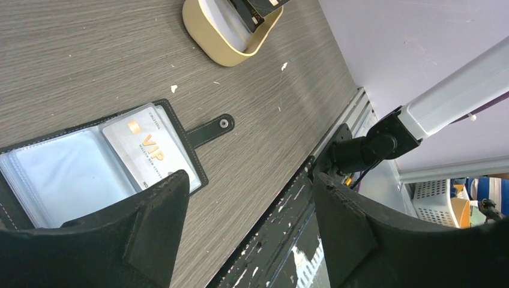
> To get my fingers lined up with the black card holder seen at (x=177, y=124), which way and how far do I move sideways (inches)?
3.1 inches left
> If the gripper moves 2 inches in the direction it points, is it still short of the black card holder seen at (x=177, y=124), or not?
Yes
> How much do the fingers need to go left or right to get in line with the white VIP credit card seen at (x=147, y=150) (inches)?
3.8 inches left
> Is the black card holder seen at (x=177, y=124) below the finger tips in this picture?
No
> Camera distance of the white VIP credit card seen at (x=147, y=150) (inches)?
9.5 inches
